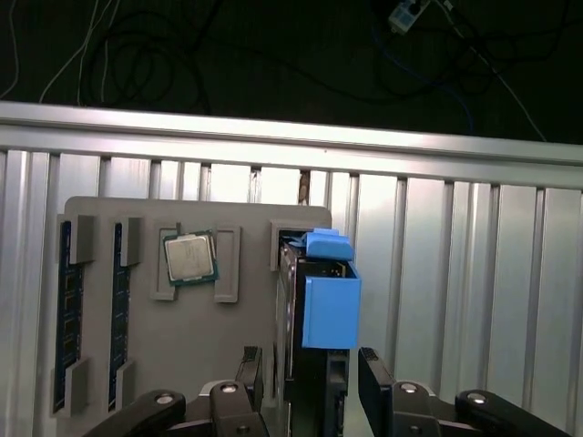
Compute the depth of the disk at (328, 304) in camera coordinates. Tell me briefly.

The distance between the lens and the disk at (328, 304) is 131 millimeters.

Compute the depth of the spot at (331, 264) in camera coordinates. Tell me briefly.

The distance between the lens and the spot at (331, 264) is 134 millimeters.

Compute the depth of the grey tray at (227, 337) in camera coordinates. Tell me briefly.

The distance between the lens and the grey tray at (227, 337) is 278 millimeters.

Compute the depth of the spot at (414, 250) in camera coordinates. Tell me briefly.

The distance between the lens and the spot at (414, 250) is 294 millimeters.

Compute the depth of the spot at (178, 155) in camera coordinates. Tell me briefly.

The distance between the lens and the spot at (178, 155) is 286 millimeters.

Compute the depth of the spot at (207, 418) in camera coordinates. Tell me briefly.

The distance between the lens and the spot at (207, 418) is 101 millimeters.

